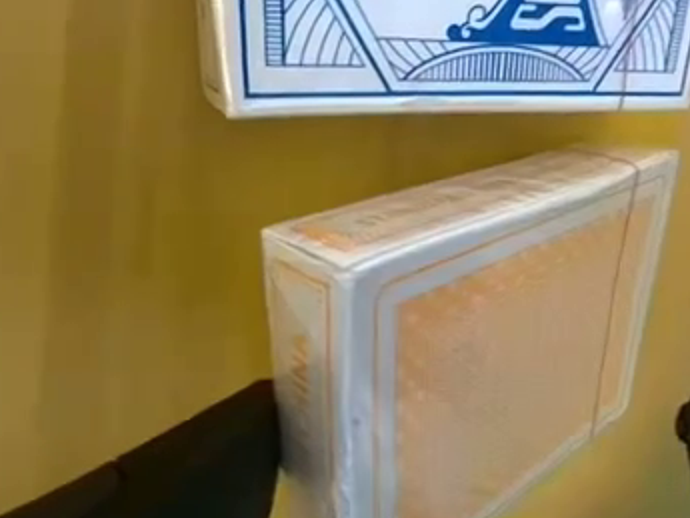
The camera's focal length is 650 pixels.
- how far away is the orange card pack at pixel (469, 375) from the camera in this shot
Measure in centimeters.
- Estimated at 10.2 cm.
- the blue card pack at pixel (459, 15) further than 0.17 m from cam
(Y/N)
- N
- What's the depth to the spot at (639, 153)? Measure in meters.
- Around 0.119 m.
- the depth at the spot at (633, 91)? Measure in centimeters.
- Maybe 11.3 cm.
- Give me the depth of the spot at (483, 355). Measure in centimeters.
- Close to 10.2 cm.
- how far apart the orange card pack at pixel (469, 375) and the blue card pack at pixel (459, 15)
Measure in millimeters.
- ~55 mm
